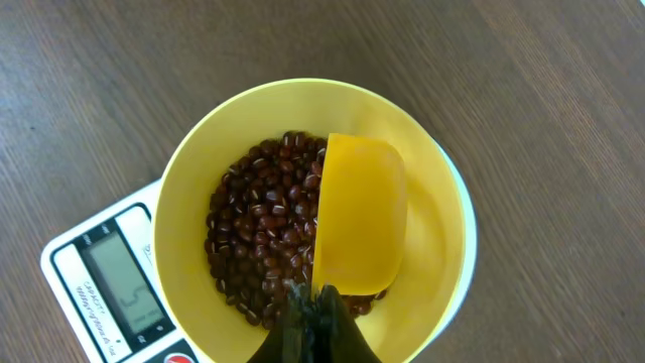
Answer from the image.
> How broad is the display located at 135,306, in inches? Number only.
0.7
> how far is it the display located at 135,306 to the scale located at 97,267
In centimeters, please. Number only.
2.9
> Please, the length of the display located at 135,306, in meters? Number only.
0.051
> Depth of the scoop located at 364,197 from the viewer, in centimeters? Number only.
11.1
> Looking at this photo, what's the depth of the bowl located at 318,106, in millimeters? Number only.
151
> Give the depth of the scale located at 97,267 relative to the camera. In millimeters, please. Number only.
169
